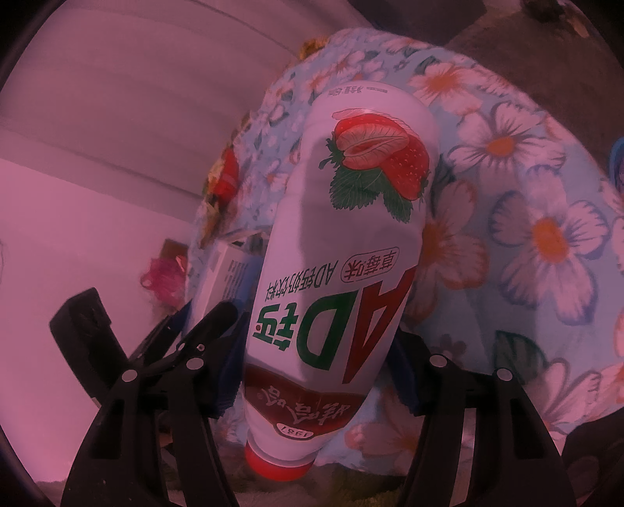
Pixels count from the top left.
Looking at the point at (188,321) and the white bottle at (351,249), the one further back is the point at (188,321).
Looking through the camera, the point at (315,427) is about 3.2 inches away.
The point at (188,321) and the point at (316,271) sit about 8.8 inches from each other.
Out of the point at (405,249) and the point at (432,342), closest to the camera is the point at (405,249).
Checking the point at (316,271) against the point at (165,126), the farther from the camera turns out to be the point at (165,126).
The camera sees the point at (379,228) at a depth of 3.1 inches.
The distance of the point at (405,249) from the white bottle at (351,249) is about 0.8 inches.
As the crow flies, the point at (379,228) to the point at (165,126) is 49.0 inches.
